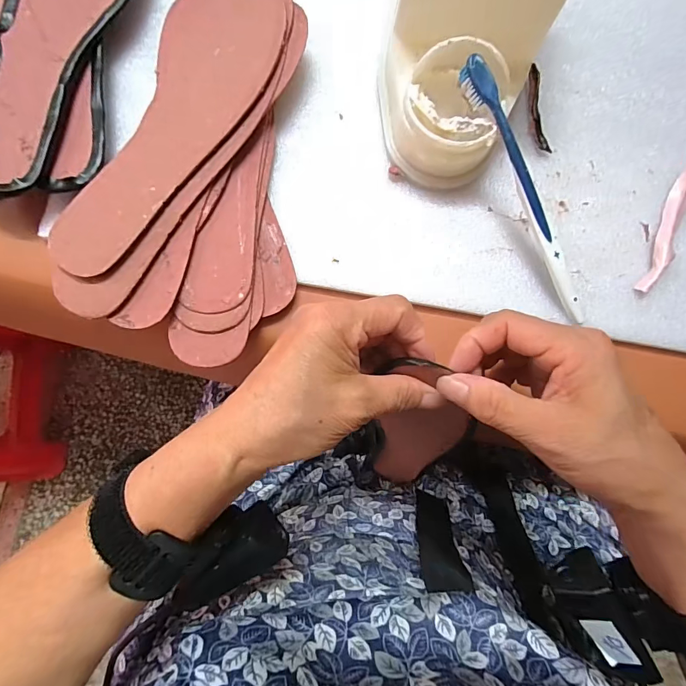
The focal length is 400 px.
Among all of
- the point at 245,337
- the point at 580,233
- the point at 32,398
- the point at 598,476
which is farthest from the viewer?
the point at 32,398

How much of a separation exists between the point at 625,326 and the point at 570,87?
193 mm

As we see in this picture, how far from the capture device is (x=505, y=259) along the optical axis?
294 millimetres

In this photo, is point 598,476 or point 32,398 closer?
point 598,476

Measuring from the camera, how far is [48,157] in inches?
10.32

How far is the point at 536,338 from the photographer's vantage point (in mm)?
196

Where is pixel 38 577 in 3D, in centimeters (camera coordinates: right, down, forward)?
(-13.7, 10.6, 18.3)

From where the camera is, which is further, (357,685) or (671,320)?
(671,320)

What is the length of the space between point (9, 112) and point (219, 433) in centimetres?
26.1

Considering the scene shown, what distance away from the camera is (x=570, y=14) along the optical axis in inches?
12.81

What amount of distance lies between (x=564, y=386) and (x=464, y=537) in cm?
20.8

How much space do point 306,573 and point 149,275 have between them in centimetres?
22.3

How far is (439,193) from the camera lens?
29.9 cm

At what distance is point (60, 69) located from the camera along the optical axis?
274 millimetres

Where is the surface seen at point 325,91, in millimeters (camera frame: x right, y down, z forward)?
(-13, -191, 306)

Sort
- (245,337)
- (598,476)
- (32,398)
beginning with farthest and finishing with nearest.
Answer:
(32,398) > (245,337) > (598,476)

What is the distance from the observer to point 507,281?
293mm

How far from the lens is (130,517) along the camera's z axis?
0.18 meters

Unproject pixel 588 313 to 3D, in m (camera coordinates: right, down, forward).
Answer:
(0.176, -0.021, 0.290)

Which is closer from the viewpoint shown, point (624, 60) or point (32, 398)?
point (624, 60)

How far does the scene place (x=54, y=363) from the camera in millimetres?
975

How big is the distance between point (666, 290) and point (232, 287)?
308 millimetres

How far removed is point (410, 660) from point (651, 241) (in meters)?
0.32
